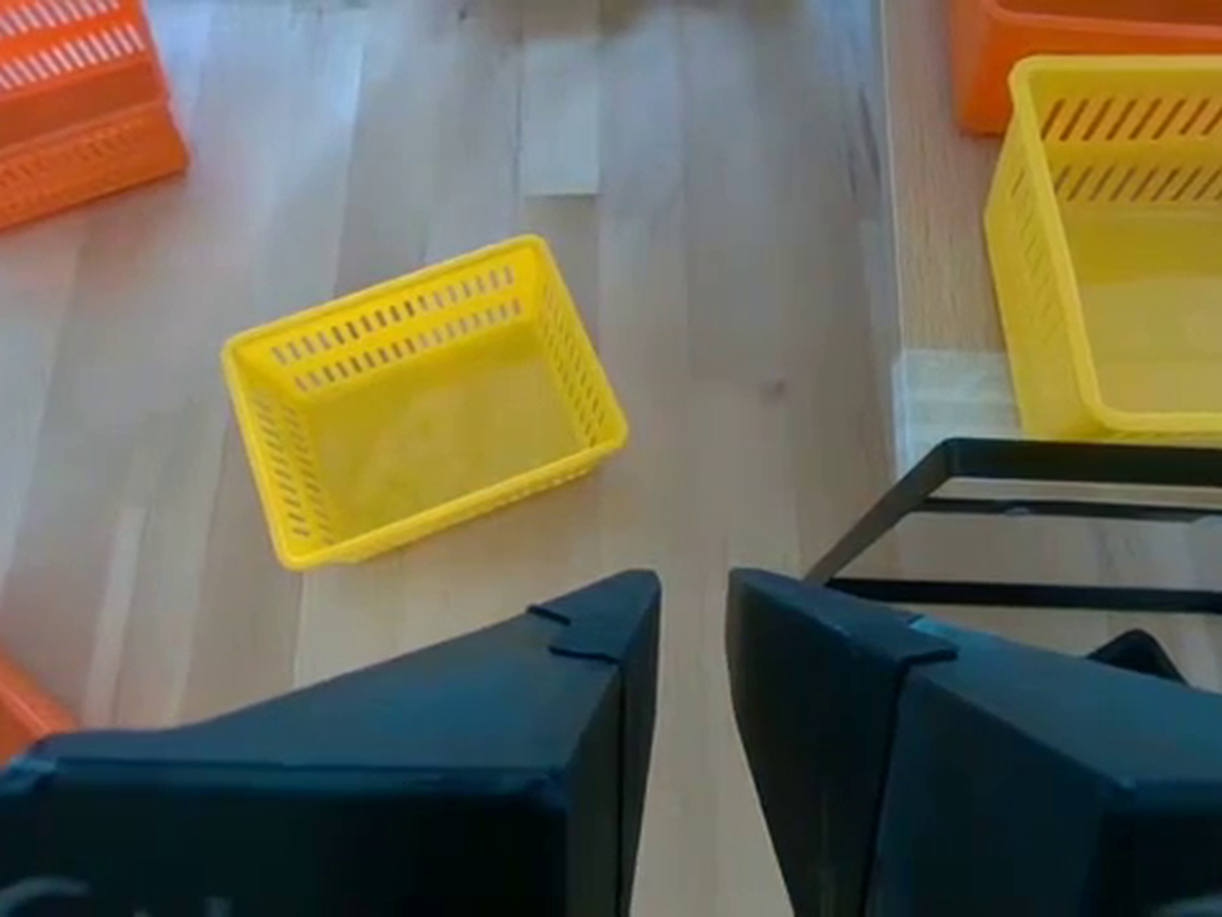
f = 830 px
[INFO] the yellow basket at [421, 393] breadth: 15.3 centimetres
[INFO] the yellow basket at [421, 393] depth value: 41.7 centimetres
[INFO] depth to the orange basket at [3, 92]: 47.3 centimetres
